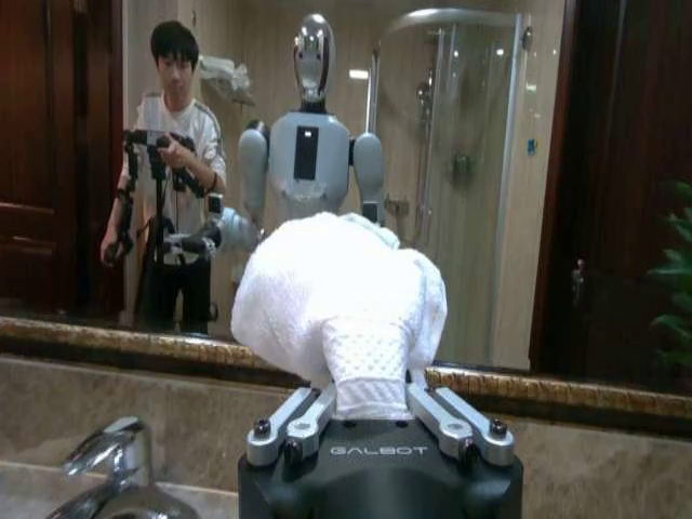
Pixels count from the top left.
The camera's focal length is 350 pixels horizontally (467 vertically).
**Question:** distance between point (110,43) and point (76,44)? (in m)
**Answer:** Somewhere around 0.16 m.

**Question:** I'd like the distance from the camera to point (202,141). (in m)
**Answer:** About 1.64 m from the camera.

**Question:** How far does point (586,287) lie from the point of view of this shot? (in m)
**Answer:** Roughly 1.38 m from the viewpoint.

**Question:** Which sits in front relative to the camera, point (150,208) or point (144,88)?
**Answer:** The closer one is point (150,208).

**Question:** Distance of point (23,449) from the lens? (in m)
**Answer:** It's 0.51 m away.

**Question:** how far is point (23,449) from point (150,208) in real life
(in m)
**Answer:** approx 1.22 m

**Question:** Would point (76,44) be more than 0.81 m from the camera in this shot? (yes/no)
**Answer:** yes

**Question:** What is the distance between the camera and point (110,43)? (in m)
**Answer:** 1.74 m.

